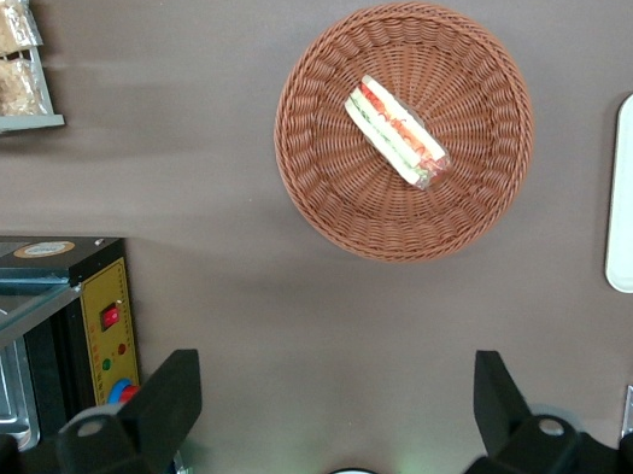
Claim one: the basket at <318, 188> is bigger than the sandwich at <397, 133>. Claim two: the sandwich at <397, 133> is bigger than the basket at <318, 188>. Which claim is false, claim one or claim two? claim two
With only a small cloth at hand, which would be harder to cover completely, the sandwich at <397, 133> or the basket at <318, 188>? the basket
